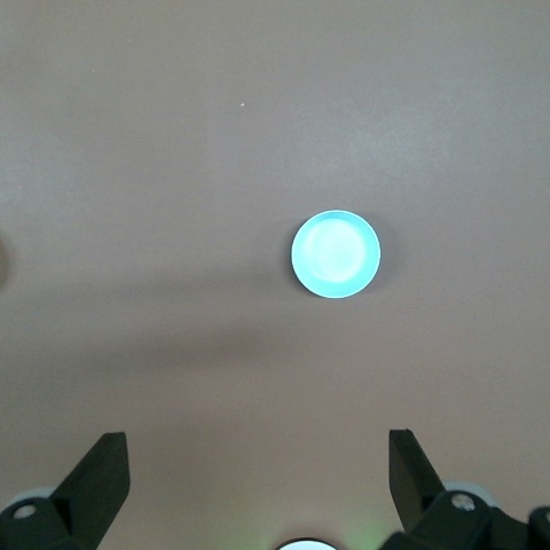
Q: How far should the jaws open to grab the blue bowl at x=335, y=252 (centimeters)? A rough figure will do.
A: 12 centimeters
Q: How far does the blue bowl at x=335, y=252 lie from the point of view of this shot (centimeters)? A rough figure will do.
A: 63 centimeters
